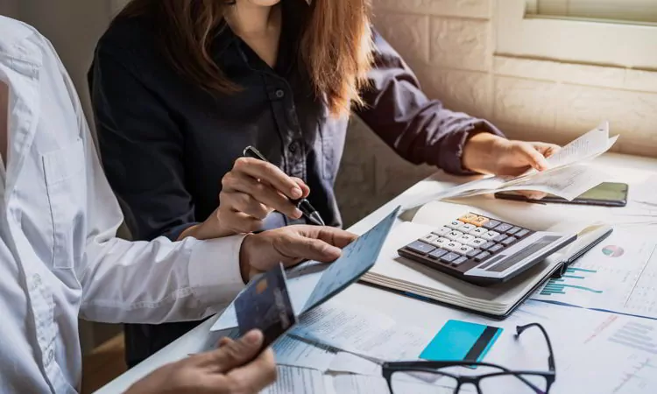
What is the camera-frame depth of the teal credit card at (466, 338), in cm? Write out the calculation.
Opposite edges: (419, 356), (502, 329)
Real size across the line of sight ~ 9.4 cm
Apparent size = sqrt((502 - 419)**2 + (356 - 329)**2) = 87 px
Focal length ~ 790 px
Depth = focal length * real size / apparent size = 790 * 9.4 / 87 = 85.4 cm
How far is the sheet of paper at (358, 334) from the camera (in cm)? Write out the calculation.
Opposite edges: (304, 314), (422, 350)
Real size across the line of sight ~ 13.6 cm
Apparent size = sqrt((422 - 304)**2 + (350 - 314)**2) = 123 px
Depth = focal length * real size / apparent size = 790 * 13.6 / 123 = 87.3 cm
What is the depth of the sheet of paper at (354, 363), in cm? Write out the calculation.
Opposite edges: (329, 363), (381, 368)
Real size across the line of sight ~ 5.3 cm
Apparent size = sqrt((381 - 329)**2 + (368 - 363)**2) = 52 px
Depth = focal length * real size / apparent size = 790 * 5.3 / 52 = 80.5 cm
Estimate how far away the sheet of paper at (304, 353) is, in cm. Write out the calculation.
Opposite edges: (273, 345), (329, 366)
Real size across the line of sight ~ 6.3 cm
Apparent size = sqrt((329 - 273)**2 + (366 - 345)**2) = 60 px
Depth = focal length * real size / apparent size = 790 * 6.3 / 60 = 83.0 cm
